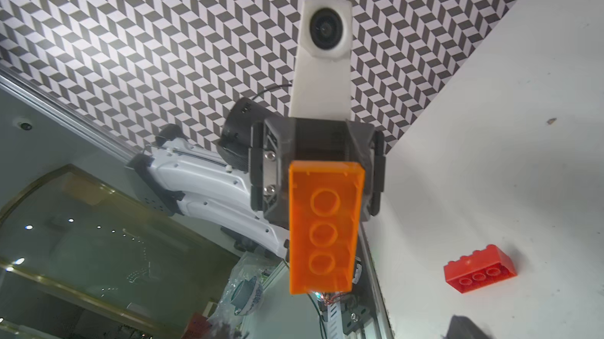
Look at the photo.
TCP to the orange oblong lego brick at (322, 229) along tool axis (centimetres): 3.4
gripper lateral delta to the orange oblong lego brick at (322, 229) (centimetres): 0.5 to the left
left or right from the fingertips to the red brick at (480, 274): right
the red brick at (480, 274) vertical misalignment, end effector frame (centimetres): 10.9 down
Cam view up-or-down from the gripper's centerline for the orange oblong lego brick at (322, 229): up
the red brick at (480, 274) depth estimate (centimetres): 26.3
